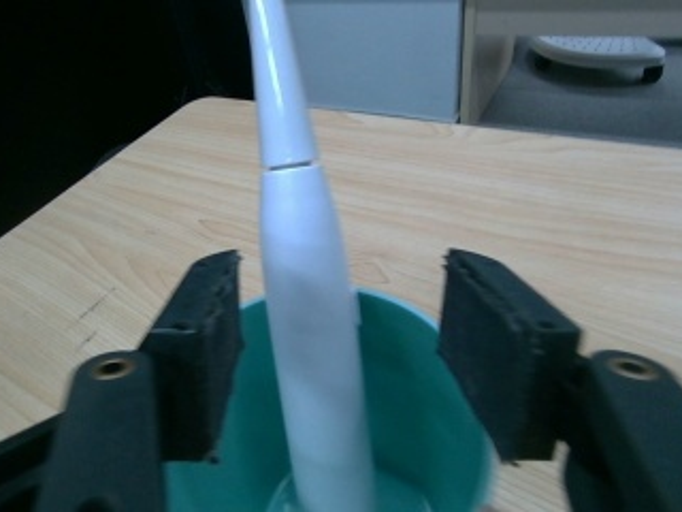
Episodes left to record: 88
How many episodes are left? There are 88 episodes left to record.
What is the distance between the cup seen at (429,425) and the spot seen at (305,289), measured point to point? ~7.9 centimetres
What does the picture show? A dark gripper is positioned around a green cup with a long white object in it, on a light wood-grain table.
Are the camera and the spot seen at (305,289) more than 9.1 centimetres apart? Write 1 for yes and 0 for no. 1
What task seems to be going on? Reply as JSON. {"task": "placing a long white object into a green cup, or taking it out"}
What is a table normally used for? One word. Support
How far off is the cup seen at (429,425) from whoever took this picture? ~17.1 centimetres
